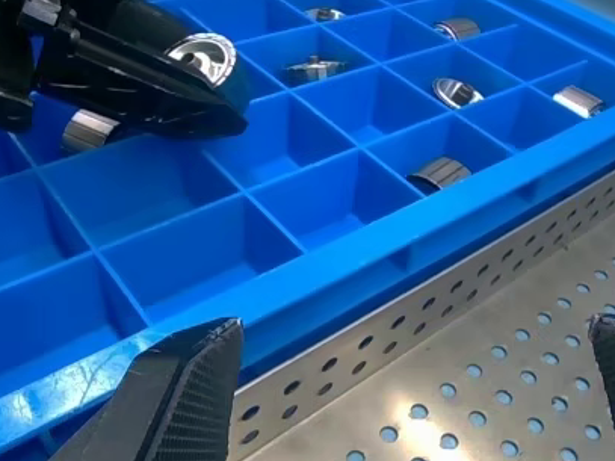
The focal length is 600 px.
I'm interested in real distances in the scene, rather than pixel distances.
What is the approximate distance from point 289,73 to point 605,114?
165 mm

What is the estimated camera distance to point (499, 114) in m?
0.32

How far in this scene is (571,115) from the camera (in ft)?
0.99

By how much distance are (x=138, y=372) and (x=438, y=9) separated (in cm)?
37.5

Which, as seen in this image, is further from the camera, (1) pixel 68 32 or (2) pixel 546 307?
(2) pixel 546 307

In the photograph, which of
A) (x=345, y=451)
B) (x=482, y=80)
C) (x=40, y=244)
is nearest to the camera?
(x=345, y=451)

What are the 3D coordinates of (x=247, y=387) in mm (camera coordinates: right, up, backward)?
(-17, -45, -169)

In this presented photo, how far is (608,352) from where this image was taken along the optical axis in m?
0.10

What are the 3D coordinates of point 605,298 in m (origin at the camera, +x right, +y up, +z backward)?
(0.132, -0.030, -0.255)

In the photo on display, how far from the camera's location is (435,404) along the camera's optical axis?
0.21 m

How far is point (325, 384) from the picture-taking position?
199 millimetres

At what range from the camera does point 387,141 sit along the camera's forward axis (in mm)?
276

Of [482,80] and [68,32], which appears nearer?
[68,32]

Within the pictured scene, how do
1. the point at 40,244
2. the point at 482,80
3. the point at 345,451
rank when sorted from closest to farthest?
the point at 345,451
the point at 40,244
the point at 482,80

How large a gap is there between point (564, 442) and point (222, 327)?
0.16m

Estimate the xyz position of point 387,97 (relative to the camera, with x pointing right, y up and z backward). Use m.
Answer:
(0.043, 0.071, -0.323)

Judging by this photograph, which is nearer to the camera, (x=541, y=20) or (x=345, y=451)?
(x=345, y=451)

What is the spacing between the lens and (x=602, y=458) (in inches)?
7.80

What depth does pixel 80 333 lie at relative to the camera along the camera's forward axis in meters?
0.22

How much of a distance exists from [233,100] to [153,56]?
0.135 ft

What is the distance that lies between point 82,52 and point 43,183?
0.05m

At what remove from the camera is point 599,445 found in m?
0.20

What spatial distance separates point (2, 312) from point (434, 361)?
0.492ft
